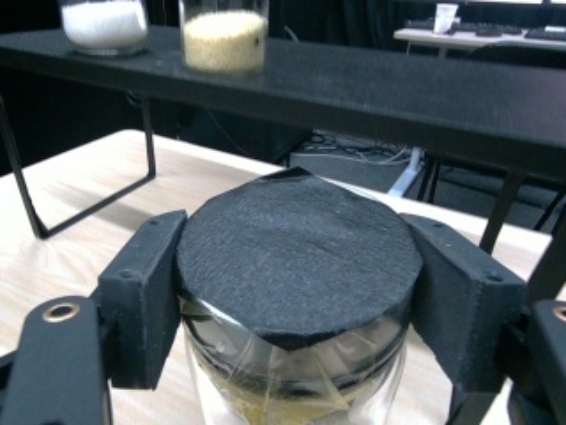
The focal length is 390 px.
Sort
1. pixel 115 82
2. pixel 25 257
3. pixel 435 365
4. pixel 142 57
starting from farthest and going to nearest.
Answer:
1. pixel 25 257
2. pixel 435 365
3. pixel 142 57
4. pixel 115 82

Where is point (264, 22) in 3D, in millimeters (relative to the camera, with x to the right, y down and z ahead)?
(-12, -122, 246)

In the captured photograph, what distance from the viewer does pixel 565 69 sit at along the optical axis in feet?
3.507

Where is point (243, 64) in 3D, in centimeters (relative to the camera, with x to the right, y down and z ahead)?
(-2.6, -9.5, 24.5)

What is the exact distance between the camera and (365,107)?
20.2 cm

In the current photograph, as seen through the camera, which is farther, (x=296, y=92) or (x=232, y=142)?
(x=232, y=142)

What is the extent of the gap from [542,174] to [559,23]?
6.437 ft

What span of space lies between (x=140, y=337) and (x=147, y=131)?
536 mm

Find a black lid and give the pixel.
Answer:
(299,257)

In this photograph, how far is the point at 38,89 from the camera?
4.097 ft

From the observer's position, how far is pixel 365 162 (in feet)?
7.368

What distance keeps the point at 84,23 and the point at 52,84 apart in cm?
126.9

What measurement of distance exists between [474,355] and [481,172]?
1.402 metres

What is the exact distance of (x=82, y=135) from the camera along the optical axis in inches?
58.21

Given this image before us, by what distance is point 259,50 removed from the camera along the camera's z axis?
0.250 m

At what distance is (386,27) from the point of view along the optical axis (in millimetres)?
2076

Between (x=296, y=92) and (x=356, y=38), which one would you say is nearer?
(x=296, y=92)

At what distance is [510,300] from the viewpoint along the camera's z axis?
0.066m
